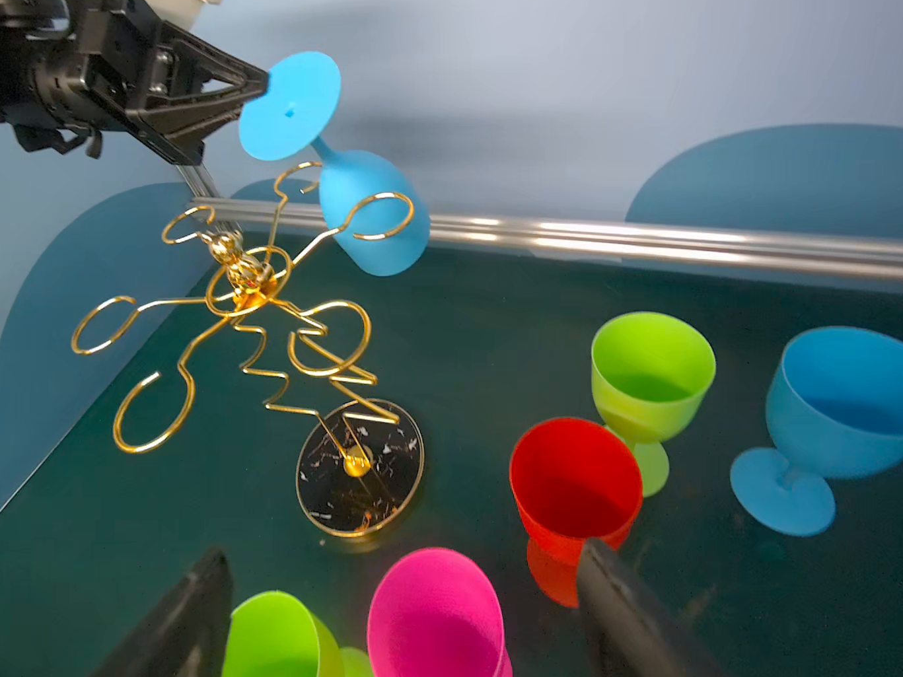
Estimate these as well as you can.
1. A vertical line sweeps across the photo from left to right. Which does it reach last, the blue cup at (x=863, y=398) or the green cup at (x=652, y=356)?
The blue cup
2. Which direction would be a mistaken instruction for sliding from the blue cup at (x=863, y=398) over to the green cup at (x=652, y=356) in this image, left or right?
Right
